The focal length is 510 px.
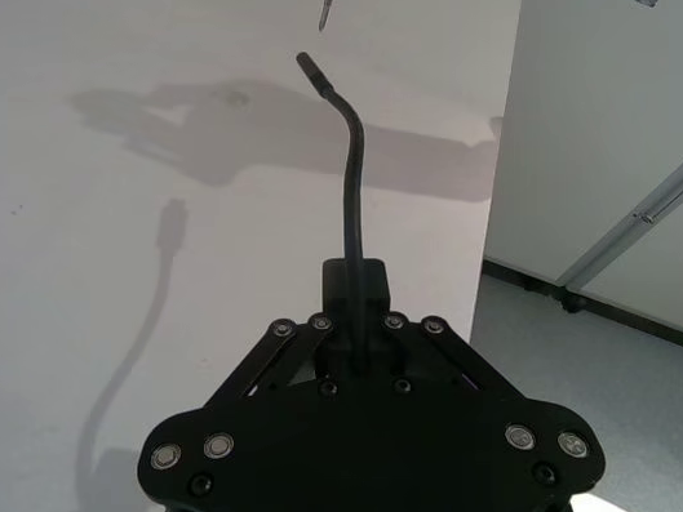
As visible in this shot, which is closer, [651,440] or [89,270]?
[89,270]

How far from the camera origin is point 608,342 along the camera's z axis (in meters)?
1.350

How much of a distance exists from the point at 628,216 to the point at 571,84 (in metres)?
0.355

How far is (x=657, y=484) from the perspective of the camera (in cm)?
117.2

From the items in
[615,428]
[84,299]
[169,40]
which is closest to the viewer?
[84,299]

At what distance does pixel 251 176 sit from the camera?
1.326ft

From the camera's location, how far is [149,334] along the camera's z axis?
327 mm

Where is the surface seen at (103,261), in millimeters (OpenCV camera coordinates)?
(-161, 3, 343)

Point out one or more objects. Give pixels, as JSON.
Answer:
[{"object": "data cable", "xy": [350, 173]}, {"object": "small dark plug", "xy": [314, 67]}]

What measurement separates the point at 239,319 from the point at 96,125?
199 millimetres

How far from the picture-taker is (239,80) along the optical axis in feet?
1.494

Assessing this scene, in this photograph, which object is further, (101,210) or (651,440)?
(651,440)

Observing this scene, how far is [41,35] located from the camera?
426 mm

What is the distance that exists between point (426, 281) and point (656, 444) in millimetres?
1163

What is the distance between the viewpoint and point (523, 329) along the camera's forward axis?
1.311m

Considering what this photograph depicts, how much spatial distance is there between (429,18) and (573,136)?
0.536 metres

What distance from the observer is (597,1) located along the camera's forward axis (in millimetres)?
761

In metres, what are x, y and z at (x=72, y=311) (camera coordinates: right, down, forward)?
(-0.170, 0.035, 0.321)
